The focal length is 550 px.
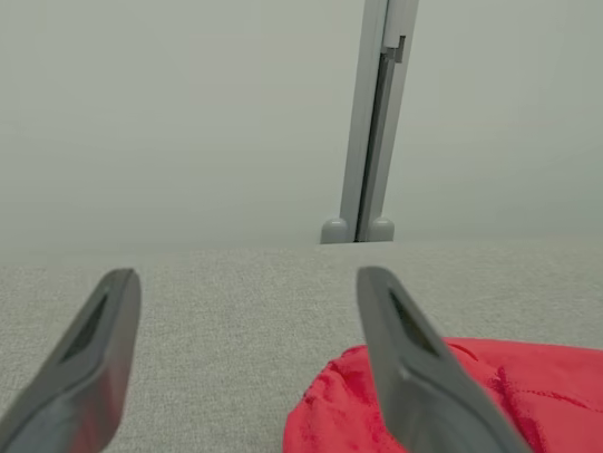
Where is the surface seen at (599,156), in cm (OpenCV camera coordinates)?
(46.3, -10.9, 88.9)

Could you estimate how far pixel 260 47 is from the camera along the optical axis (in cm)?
71.1

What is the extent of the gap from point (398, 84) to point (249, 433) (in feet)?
1.977

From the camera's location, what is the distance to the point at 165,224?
0.790 m

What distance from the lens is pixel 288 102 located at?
75.0cm

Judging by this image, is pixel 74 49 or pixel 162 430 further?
pixel 74 49

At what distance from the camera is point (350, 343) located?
34.9 cm

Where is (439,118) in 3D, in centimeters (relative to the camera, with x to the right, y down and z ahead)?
(19.7, -15.4, 80.8)

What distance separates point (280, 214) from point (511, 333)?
49.6 cm

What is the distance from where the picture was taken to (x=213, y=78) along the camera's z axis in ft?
2.342

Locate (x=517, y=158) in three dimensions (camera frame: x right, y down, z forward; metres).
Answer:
(0.328, -0.103, 0.864)

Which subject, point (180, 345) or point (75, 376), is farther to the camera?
point (180, 345)

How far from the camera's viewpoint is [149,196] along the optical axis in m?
0.766

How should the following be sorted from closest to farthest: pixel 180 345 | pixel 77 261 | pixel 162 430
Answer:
pixel 162 430
pixel 180 345
pixel 77 261

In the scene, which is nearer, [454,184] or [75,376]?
[75,376]

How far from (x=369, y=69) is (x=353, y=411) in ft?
1.953

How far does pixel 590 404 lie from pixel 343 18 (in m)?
0.591

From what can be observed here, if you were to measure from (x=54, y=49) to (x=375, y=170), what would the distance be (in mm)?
467

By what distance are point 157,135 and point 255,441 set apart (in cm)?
54.2

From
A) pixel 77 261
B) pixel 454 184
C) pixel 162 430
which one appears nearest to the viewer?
pixel 162 430

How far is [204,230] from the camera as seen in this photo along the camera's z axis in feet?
2.649

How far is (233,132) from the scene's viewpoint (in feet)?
2.465

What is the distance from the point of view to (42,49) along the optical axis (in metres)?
0.652
